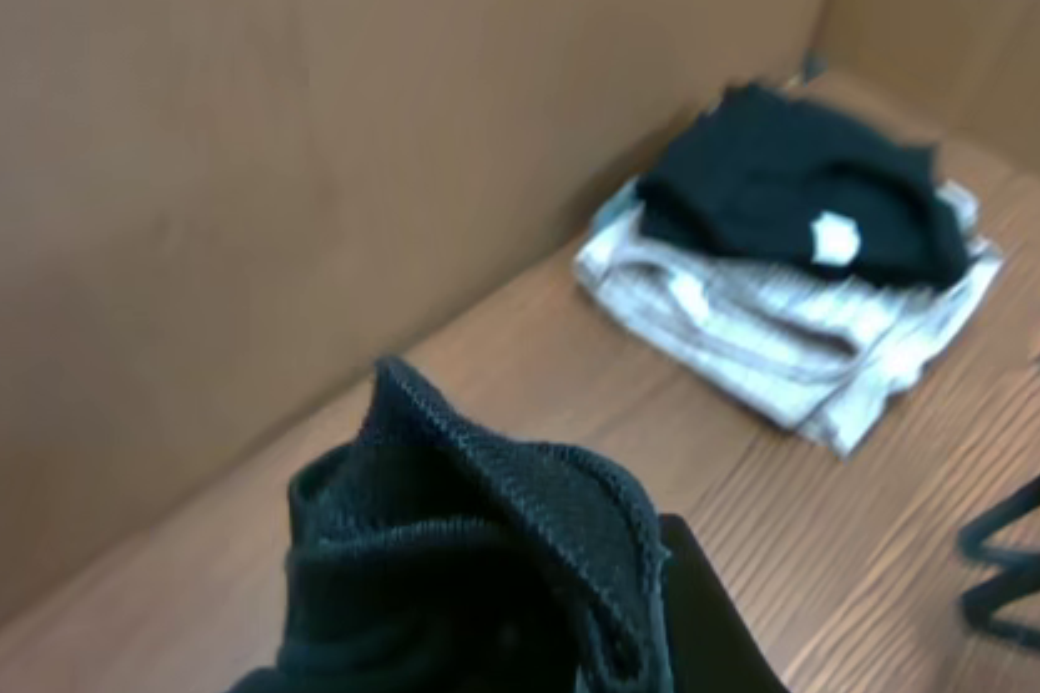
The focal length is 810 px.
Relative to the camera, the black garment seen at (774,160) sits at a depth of 65.4 centimeters.
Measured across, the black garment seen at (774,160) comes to 23.5 centimeters.
